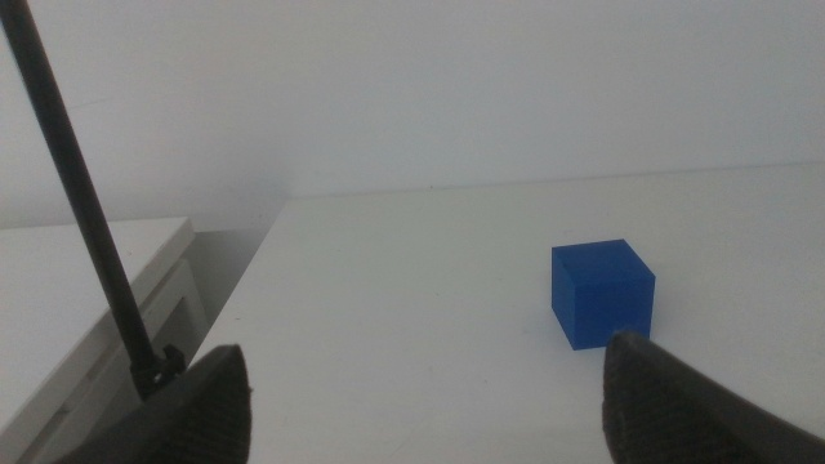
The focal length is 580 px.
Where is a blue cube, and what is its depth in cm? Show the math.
Pixel: (602, 276)
Edge pixels: (552, 300), (652, 288)
Size in pixels = sqrt((652 - 552)**2 + (300 - 288)**2) = 101 px
Real size ~ 6.7 cm
Depth = focal length * real size / size in pixels = 580 * 6.7 / 101 = 38.5 cm
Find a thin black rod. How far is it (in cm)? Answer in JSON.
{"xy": [18, 21], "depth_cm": 36.3}
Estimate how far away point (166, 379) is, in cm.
48.6
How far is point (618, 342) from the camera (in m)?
0.112
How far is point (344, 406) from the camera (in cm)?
36.3
